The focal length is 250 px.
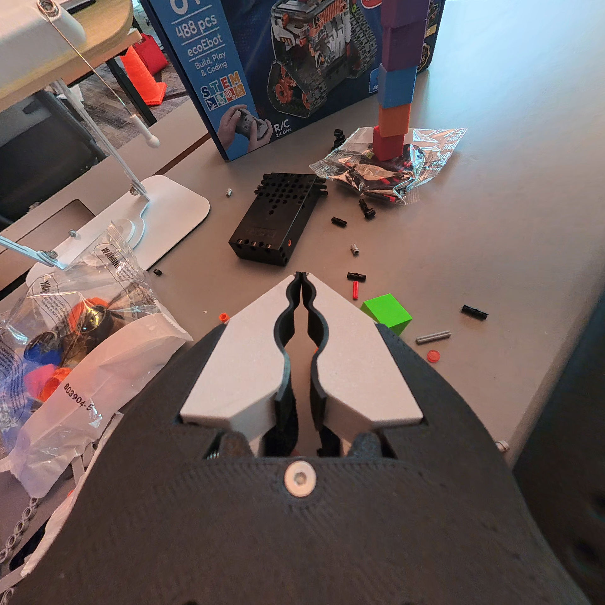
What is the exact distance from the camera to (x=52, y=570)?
0.04m

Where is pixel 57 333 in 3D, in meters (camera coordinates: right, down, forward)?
(-0.235, 0.030, 0.243)

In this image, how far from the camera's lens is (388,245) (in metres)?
0.23

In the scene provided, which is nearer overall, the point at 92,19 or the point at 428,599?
the point at 428,599

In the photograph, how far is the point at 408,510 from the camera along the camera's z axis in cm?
4.5

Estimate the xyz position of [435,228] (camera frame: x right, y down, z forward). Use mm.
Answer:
(120, -67, 230)

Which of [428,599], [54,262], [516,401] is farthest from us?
[54,262]

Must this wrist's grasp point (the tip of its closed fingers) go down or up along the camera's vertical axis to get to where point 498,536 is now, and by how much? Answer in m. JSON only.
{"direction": "down", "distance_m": 0.055}

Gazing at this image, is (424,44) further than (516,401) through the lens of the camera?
Yes

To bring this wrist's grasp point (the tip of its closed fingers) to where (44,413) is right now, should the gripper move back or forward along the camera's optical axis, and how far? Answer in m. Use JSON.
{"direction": "forward", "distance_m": 0.034}

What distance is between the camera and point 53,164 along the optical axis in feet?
3.33

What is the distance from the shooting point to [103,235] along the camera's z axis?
0.993 ft

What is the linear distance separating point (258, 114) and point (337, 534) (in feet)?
1.32

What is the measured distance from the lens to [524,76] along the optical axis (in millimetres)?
304

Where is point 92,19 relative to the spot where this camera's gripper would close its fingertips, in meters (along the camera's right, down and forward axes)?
(-0.165, -0.206, 0.047)

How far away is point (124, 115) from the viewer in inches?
103.56

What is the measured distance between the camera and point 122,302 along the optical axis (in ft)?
0.74

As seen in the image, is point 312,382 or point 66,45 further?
point 66,45

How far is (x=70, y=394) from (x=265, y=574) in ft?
0.73

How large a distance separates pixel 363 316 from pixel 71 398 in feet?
0.72

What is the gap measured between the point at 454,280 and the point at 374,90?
0.32 meters

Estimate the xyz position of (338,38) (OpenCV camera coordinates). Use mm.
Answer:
(41, -302, 291)

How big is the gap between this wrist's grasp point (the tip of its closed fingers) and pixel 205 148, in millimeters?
366

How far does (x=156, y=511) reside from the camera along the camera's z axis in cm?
4.5

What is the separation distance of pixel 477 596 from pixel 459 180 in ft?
0.98

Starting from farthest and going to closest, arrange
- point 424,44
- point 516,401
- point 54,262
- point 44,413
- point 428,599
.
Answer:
point 424,44 > point 54,262 > point 44,413 > point 516,401 > point 428,599

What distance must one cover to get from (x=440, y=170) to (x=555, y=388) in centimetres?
21.9
